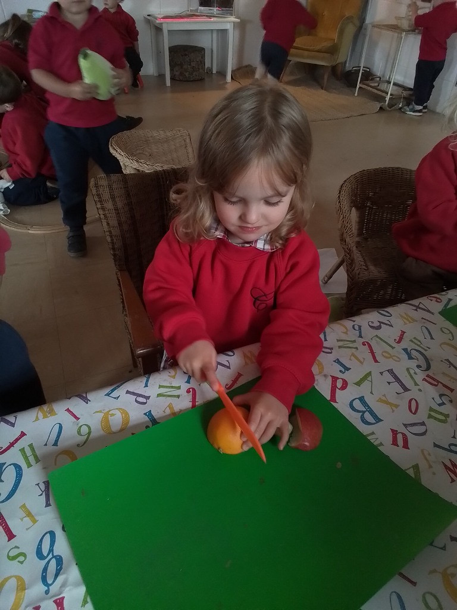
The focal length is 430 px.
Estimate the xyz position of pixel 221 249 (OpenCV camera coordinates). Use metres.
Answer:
(-0.01, -0.11, 0.82)

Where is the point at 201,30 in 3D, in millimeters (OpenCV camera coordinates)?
(-315, -3194, 4953)

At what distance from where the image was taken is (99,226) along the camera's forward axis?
248 cm

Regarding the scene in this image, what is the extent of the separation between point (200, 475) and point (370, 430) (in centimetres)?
26

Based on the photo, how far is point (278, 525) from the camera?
51 cm

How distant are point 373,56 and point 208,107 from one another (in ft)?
7.62

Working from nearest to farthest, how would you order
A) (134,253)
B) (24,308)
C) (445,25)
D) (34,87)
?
1. (134,253)
2. (24,308)
3. (34,87)
4. (445,25)

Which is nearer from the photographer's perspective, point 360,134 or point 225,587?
point 225,587

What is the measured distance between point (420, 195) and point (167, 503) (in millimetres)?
1127

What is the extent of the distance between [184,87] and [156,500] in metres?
4.97

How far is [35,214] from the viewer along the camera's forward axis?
2.57 m

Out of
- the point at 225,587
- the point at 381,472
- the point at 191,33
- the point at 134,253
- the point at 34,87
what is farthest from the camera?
the point at 191,33

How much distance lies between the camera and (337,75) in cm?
504

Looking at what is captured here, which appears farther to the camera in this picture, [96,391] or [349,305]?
[349,305]

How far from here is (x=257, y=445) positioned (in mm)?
549

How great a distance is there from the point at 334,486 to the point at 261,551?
13 cm

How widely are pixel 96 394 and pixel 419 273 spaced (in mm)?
1077

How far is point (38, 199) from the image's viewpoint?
2607mm

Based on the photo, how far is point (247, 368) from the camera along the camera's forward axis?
71cm

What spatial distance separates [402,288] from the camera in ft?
4.68

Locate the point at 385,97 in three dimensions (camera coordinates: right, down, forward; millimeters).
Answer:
(1686, -2223, 4578)

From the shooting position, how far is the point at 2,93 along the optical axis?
230 centimetres

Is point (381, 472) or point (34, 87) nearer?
point (381, 472)
